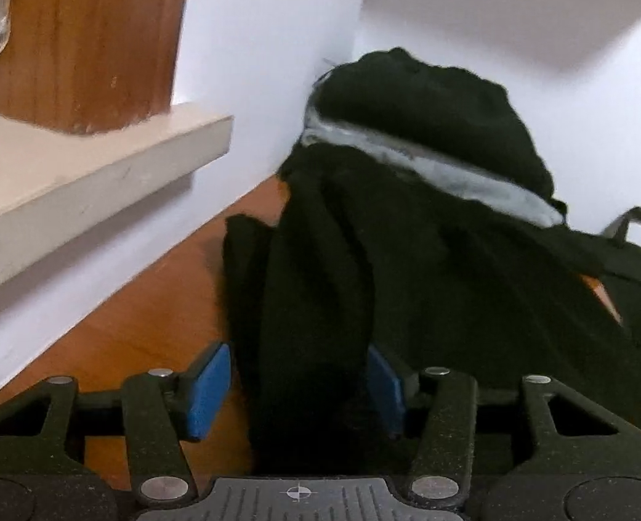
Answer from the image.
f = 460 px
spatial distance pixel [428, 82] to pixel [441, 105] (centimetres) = 6.7
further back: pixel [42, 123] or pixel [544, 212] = pixel [544, 212]
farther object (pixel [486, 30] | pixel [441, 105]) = pixel [486, 30]
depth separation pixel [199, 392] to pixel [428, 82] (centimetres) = 50.2
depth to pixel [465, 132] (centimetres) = 53.9
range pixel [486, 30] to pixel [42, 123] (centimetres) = 73.9
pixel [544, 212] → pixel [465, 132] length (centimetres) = 13.7
